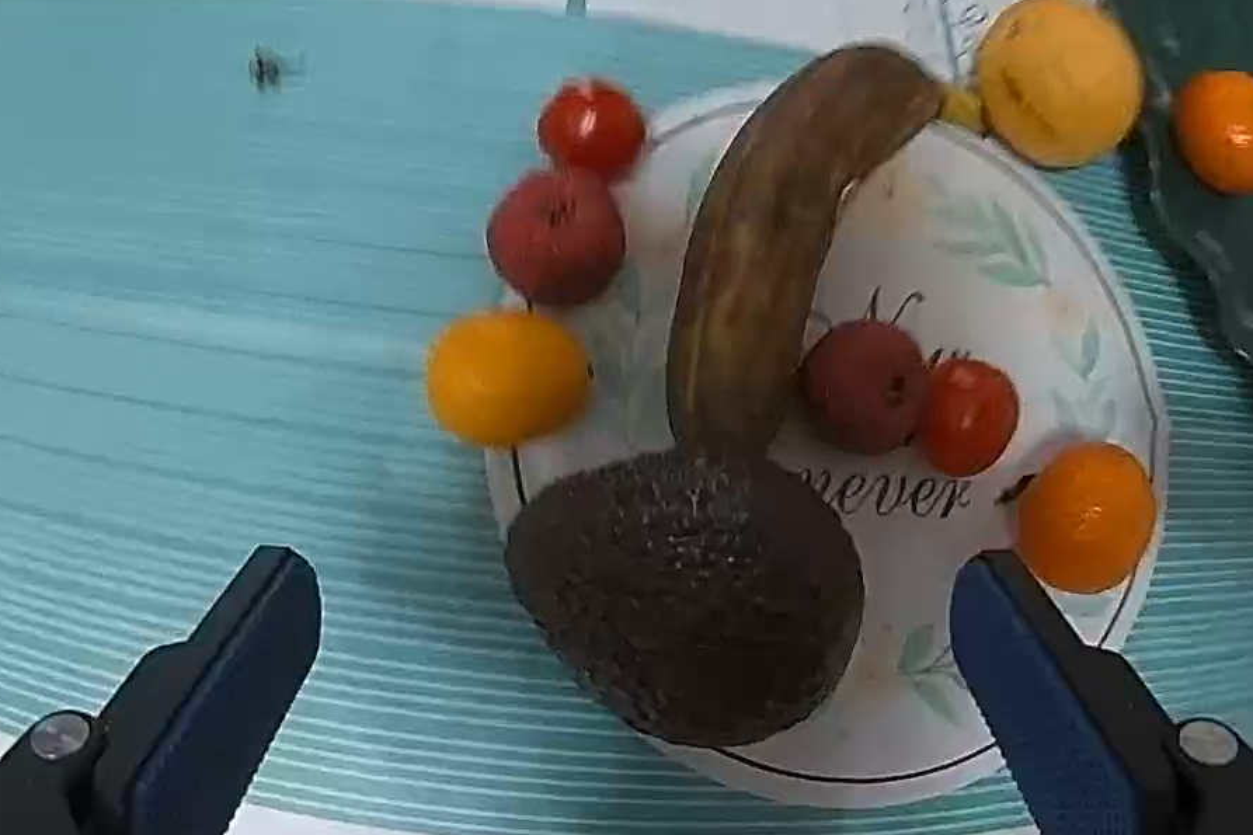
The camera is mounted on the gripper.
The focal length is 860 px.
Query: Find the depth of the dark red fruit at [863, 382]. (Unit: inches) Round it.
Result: The depth is 8 in.
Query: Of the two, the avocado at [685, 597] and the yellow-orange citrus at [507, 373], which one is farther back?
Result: Probably the yellow-orange citrus.
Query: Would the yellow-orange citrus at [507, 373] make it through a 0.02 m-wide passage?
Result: nope
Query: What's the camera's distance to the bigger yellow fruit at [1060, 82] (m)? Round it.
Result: Depth: 0.22 m.
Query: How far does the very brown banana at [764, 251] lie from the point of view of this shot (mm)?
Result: Depth: 199 mm.
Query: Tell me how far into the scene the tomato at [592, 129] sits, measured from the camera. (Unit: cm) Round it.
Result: I'd say 22 cm.
